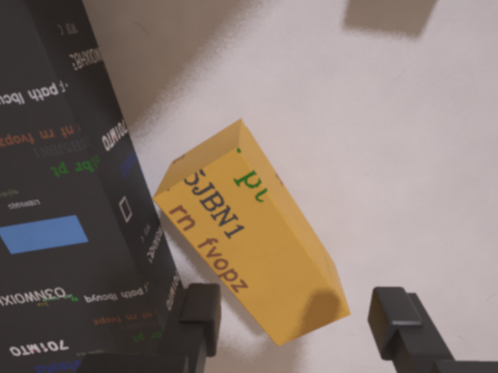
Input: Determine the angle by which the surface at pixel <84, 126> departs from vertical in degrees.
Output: 0 degrees.
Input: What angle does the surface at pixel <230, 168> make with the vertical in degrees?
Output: 90 degrees.
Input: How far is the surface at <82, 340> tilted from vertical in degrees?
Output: 90 degrees.
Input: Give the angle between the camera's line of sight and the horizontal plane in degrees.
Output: 65 degrees.
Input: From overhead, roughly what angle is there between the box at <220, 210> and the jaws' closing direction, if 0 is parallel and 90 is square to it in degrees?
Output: 58 degrees.
